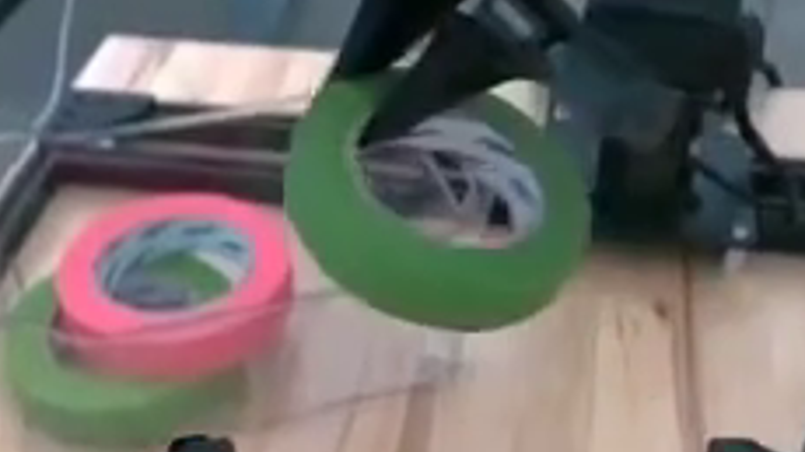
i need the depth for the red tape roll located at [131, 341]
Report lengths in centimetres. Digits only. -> 53.9
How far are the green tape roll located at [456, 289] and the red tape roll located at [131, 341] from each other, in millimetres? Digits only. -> 200
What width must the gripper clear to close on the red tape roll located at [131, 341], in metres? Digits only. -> 0.117
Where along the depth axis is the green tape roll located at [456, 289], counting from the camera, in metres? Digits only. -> 0.404
